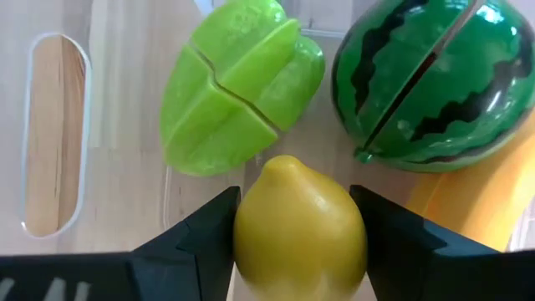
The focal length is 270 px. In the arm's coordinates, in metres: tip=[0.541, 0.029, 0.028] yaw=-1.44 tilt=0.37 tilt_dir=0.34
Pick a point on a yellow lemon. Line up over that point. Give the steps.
Yellow lemon: at (300, 221)
Spot straight below the gripper: (296, 197)
Error right in the image: about 0.001 m
Error up in the image: about 0.000 m
Image right, in the arm's axes = (cos(yaw), sin(yaw)) = (cos(-1.44), sin(-1.44)) = (0.130, -0.991)
Image up, in the arm's axes = (-sin(yaw), cos(yaw)) = (0.991, 0.130)
Move = error right * image right + error up * image up = 0.001 * (0.130, -0.991) + 0.000 * (0.991, 0.130) = (0.000, -0.001) m
Goal = tip + move = (0.541, 0.029) + (0.000, -0.001) = (0.541, 0.028) m
Length of the move = sqrt(0.000^2 + (-0.001)^2) = 0.001 m
Lined up before the move (within 0.02 m)? 0.001 < 0.02, so yes
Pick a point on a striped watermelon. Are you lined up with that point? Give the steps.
Striped watermelon: at (435, 84)
Spot straight below the gripper: (296, 197)
Error right in the image: about 0.040 m
Error up in the image: about 0.038 m
Image right, in the arm's axes = (cos(yaw), sin(yaw)) = (cos(-1.44), sin(-1.44)) = (0.130, -0.991)
Image up, in the arm's axes = (-sin(yaw), cos(yaw)) = (0.991, 0.130)
Move = error right * image right + error up * image up = 0.040 * (0.130, -0.991) + 0.038 * (0.991, 0.130) = (0.043, -0.035) m
Goal = tip + move = (0.541, 0.029) + (0.043, -0.035) = (0.584, -0.006) m
Length of the move = sqrt(0.043^2 + (-0.035)^2) = 0.055 m
Lined up (within 0.02 m)? 0.055 >= 0.02, so no
